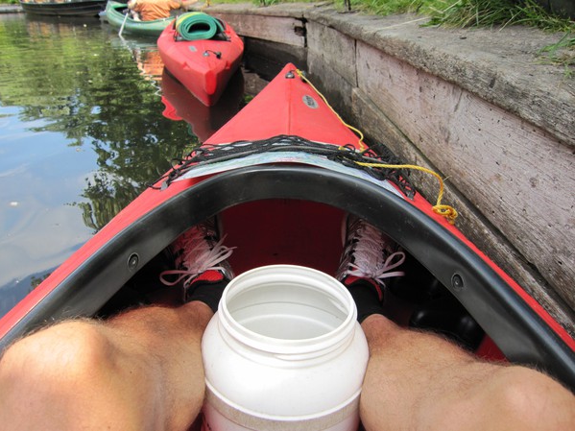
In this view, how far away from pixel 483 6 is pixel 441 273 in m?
1.49

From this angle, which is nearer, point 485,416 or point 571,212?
point 485,416

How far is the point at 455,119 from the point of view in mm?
1816

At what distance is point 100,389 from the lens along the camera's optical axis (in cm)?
76

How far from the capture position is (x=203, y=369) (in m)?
0.99

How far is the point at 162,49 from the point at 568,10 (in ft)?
16.4

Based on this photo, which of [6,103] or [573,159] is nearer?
[573,159]

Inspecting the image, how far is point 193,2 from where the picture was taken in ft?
34.5

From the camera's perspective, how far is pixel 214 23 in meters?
5.70

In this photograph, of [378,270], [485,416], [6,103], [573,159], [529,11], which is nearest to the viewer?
[485,416]

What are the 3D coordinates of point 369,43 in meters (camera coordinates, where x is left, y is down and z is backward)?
(-0.48, -1.01, -2.74)

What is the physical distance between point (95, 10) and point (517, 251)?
16.3 meters

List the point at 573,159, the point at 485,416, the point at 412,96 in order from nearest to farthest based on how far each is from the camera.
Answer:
the point at 485,416
the point at 573,159
the point at 412,96

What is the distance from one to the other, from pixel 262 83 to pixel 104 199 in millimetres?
3724

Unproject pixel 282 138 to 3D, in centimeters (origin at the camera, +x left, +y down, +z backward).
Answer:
(1, -23, -137)

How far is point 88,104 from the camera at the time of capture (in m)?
4.81

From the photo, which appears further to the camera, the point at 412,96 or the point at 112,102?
the point at 112,102

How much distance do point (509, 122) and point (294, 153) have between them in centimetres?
70

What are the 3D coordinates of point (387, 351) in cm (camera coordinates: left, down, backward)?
(-22, 30, -104)

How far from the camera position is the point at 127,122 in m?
4.23

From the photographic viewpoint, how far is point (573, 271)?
45.5 inches

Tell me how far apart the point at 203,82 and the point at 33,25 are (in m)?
10.9

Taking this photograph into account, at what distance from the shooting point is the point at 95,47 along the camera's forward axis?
28.2ft
